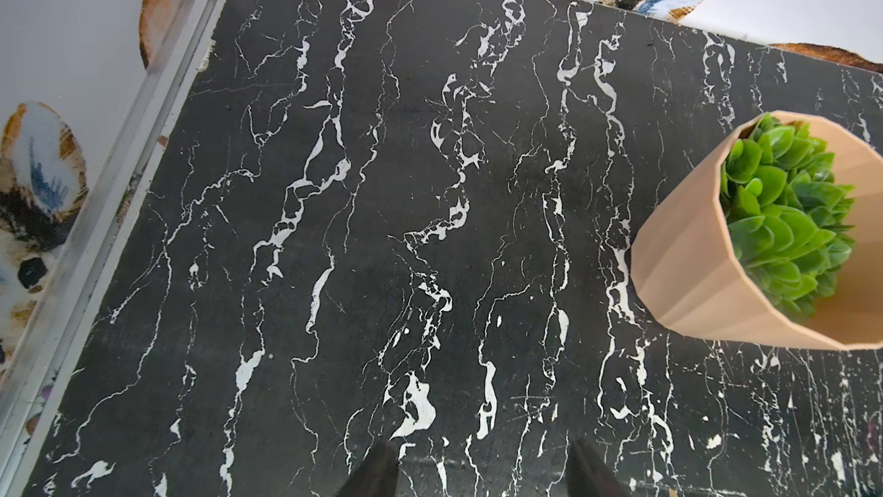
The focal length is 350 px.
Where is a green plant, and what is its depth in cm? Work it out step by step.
Position in the image: (784, 202)
Endpoints: (733, 146), (838, 269)
Apparent size = sqrt((838 - 733)^2 + (269 - 146)^2) = 162 px
Real size ≈ 9.6 cm
Depth = focal length * real size / apparent size = 350 * 9.6 / 162 = 20.7 cm
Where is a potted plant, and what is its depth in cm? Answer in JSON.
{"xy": [781, 250], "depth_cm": 18.8}
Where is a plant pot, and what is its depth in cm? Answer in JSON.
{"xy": [698, 293], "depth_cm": 21.4}
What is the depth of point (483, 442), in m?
0.254
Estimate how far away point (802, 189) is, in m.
0.189
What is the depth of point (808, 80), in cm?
39.2
